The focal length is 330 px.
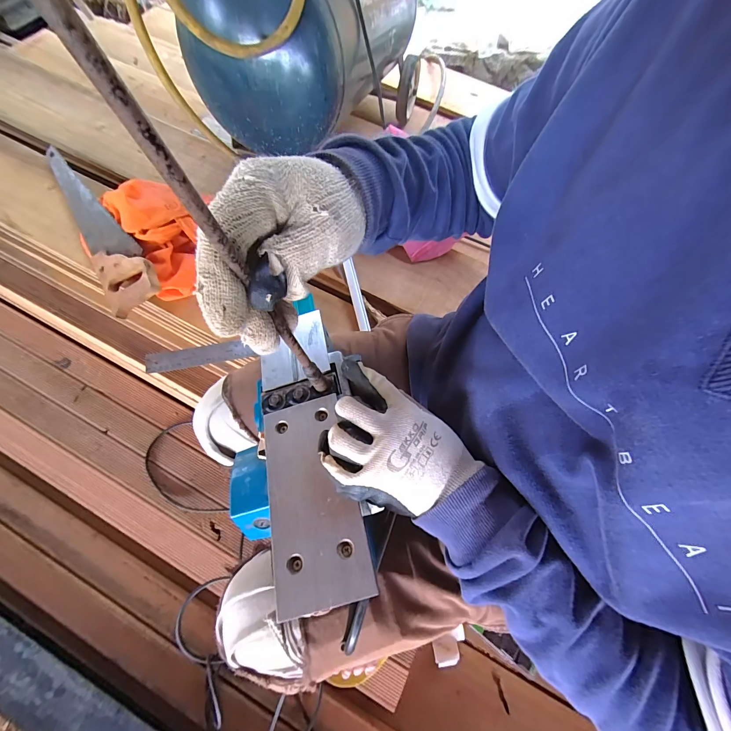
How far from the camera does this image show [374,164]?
0.24 m

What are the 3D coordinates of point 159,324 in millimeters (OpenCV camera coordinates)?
(-419, -84, 678)

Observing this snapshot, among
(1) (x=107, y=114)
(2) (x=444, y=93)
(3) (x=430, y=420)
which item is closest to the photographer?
(3) (x=430, y=420)

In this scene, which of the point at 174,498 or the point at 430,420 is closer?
the point at 430,420

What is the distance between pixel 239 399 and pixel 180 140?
30.10 inches

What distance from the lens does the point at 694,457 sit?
154mm

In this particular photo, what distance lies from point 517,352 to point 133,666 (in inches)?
34.86

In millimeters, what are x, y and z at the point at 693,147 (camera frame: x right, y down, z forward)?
(157, -105, 160)

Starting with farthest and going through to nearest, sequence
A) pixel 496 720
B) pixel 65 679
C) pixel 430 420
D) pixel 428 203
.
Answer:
pixel 496 720 → pixel 65 679 → pixel 428 203 → pixel 430 420

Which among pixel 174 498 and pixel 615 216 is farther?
pixel 174 498

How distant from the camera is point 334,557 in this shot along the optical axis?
0.25 meters

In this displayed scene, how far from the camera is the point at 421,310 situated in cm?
64.4

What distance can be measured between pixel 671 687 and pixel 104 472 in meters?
0.97

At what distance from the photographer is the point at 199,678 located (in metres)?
0.65

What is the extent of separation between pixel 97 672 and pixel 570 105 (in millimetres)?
1039

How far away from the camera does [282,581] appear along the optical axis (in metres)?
0.24

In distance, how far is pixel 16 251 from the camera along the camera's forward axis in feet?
2.48

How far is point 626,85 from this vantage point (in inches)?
7.15

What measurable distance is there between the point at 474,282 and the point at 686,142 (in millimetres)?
520

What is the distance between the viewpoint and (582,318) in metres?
0.21

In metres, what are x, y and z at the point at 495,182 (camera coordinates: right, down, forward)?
(0.120, -0.169, 0.308)

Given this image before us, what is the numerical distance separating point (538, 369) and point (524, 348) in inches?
0.81

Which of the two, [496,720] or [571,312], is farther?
[496,720]
